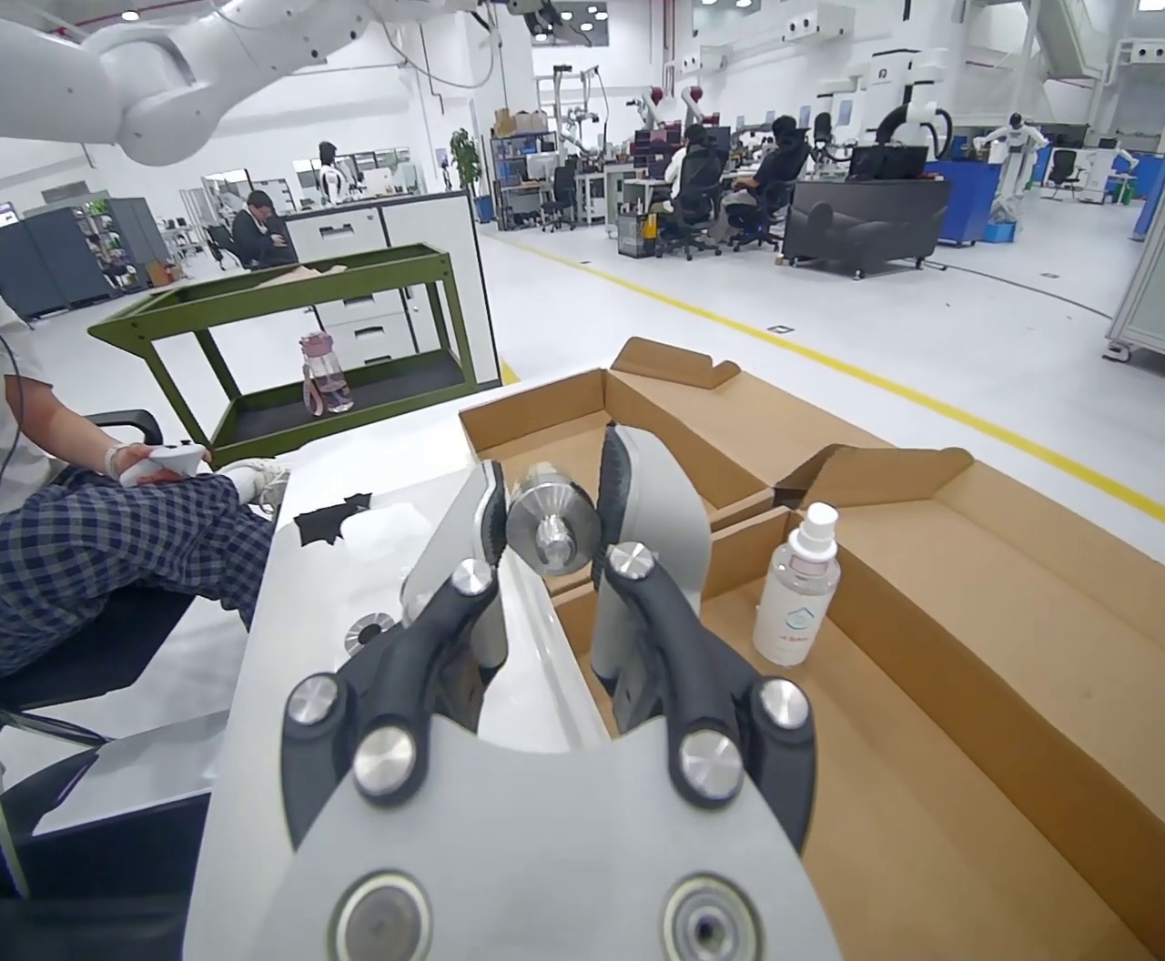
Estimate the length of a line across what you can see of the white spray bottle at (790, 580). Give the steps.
True size ~ 3.9 cm
Edges: (768, 573), (833, 594)
Size in the image = sqrt((833 - 768)**2 + (594 - 573)**2) = 68 px
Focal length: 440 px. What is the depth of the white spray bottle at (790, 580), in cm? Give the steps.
Depth = focal length * true size / size in the image = 440 * 3.9 / 68 = 25.2 cm
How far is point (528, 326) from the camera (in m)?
2.93
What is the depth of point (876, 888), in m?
0.21
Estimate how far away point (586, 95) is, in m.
5.32
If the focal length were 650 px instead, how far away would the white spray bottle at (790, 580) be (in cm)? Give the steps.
Depth = focal length * true size / size in the image = 650 * 3.9 / 68 = 37.3 cm
